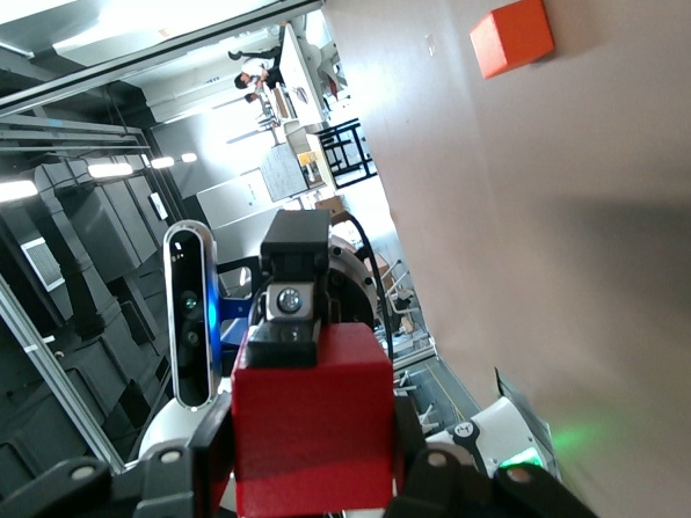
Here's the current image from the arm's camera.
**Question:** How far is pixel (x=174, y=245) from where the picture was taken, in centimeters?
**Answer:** From the viewpoint of this photo, pixel (x=174, y=245) is 22.9 centimeters away.

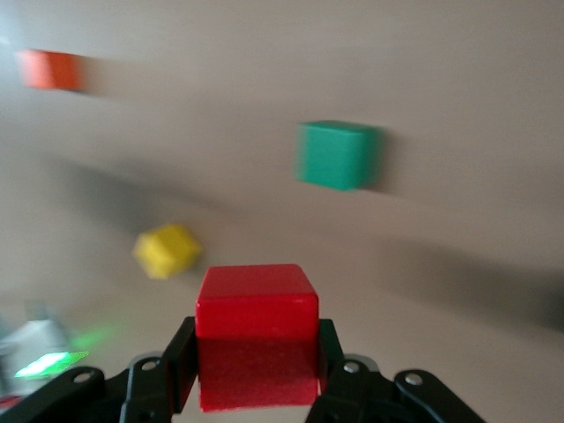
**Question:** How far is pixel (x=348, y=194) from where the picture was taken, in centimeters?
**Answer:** From the viewpoint of this photo, pixel (x=348, y=194) is 31.9 centimeters away.

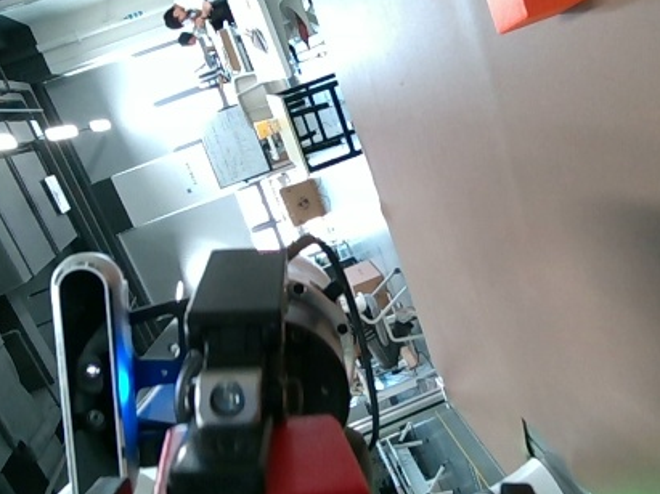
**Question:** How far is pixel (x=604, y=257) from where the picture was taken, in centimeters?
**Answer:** From the viewpoint of this photo, pixel (x=604, y=257) is 51.1 centimeters away.

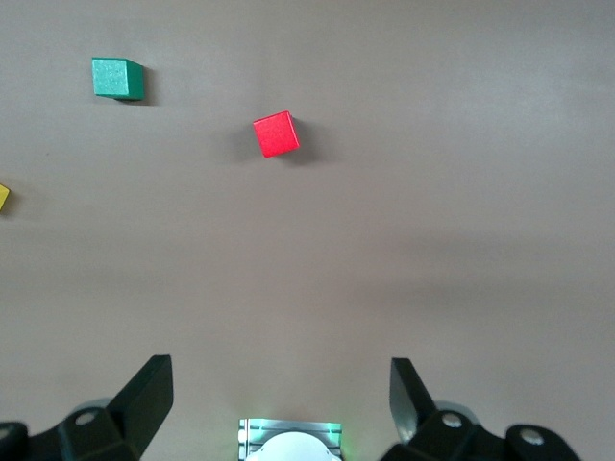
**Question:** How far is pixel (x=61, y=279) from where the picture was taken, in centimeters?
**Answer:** From the viewpoint of this photo, pixel (x=61, y=279) is 62.9 centimeters away.

